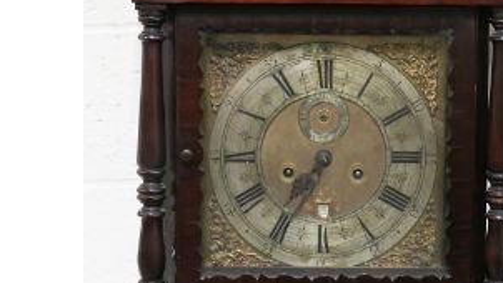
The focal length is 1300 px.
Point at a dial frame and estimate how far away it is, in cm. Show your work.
Location: (455, 145)
Edges: (172, 145), (482, 145)
Size in pixels = 482 - 172 = 310 px
Actual size: about 37.9 cm
Depth = focal length * actual size / size in pixels = 1300 * 37.9 / 310 = 158.9 cm
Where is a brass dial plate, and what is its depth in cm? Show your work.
Location: (355, 142)
Edges: (207, 124), (442, 193)
Size in pixels = sqrt((442 - 207)^2 + (193 - 124)^2) = 245 px
Actual size: about 30.0 cm
Depth = focal length * actual size / size in pixels = 1300 * 30.0 / 245 = 159.2 cm
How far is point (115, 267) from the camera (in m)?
1.822
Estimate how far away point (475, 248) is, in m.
1.600
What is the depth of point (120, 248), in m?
1.822
